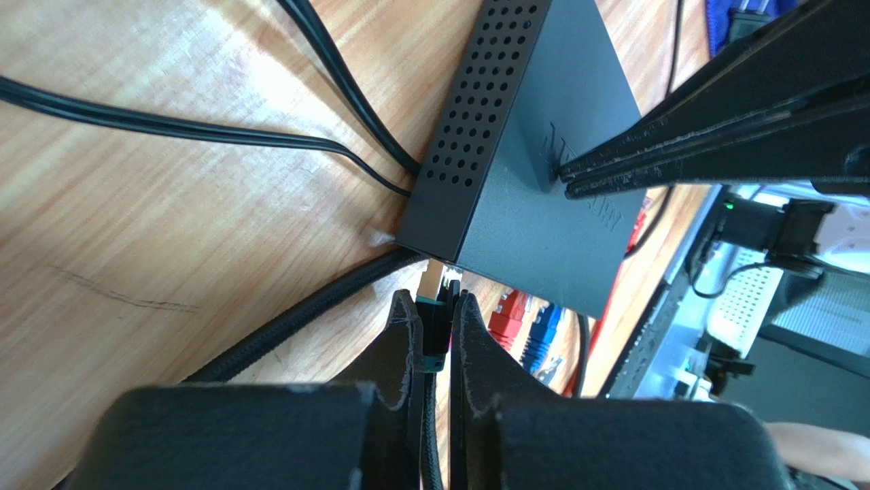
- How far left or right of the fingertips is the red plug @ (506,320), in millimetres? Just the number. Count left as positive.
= -27
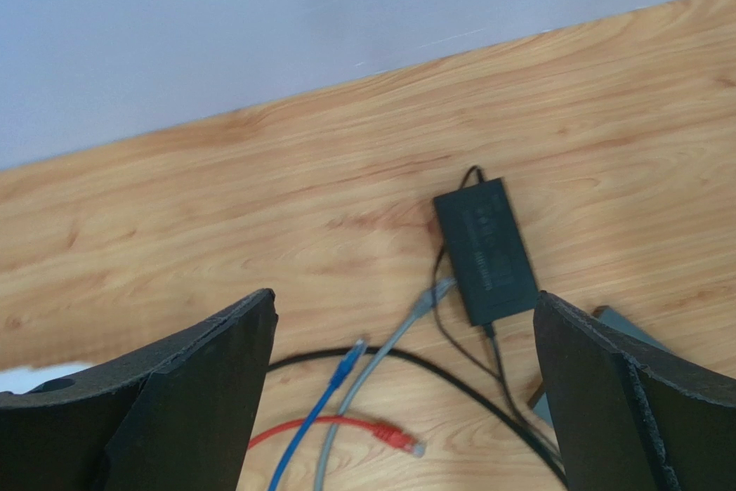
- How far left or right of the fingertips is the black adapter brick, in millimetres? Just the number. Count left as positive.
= -54
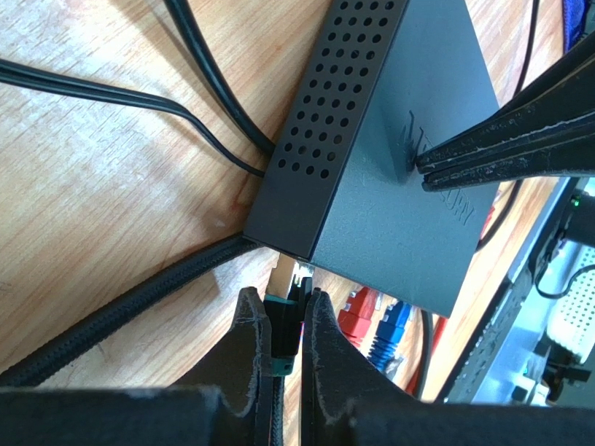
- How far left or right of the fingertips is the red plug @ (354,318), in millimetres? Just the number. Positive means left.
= -25
